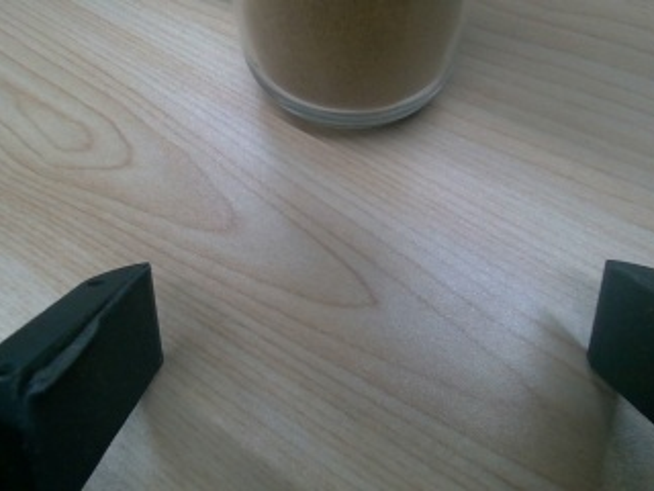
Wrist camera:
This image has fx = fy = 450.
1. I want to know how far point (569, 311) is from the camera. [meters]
0.07 m
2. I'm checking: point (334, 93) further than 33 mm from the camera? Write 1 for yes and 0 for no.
1
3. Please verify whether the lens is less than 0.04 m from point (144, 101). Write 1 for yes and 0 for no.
0
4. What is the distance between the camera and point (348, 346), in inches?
3 in
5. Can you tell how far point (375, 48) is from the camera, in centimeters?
7 cm
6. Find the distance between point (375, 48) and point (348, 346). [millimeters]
49 mm
